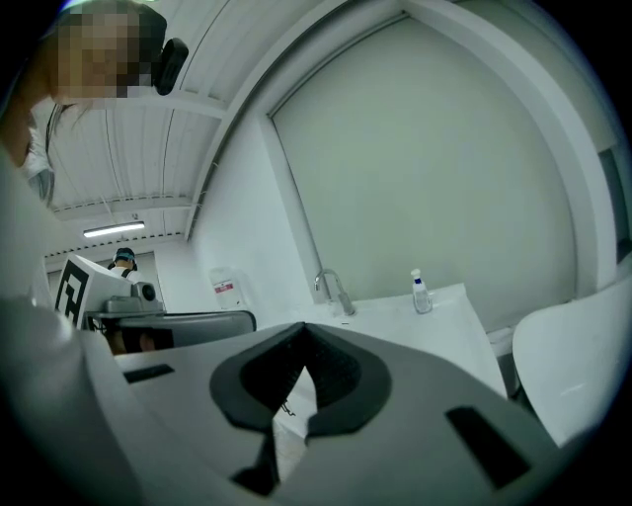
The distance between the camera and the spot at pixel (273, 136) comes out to 113 cm.
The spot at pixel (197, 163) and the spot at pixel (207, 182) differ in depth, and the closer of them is the spot at pixel (197, 163).
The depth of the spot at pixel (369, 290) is 84 cm.
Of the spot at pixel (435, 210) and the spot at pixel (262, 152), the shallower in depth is the spot at pixel (435, 210).
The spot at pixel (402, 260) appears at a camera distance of 71 cm.
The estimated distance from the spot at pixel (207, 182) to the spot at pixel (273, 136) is 168 cm.
